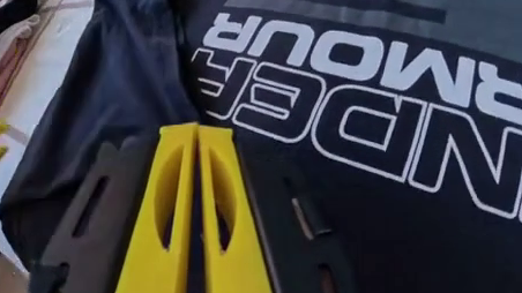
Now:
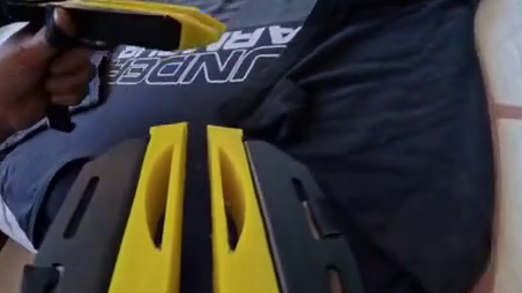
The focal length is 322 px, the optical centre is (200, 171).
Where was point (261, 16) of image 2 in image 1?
[508, 31]
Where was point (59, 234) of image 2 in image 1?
on the gripper
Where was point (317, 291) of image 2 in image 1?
on the gripper
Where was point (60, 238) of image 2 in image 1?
on the gripper
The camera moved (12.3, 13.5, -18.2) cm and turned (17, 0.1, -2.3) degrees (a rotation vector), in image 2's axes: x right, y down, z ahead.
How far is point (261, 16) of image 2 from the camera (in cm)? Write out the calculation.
Match in image 1: (508, 31)
Lens distortion: too large to triangulate
Depth ≈ 33.2 cm
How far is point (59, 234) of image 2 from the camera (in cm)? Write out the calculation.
Match in image 1: it moves with the camera, so can't triangulate
Depth ≈ 7.8 cm
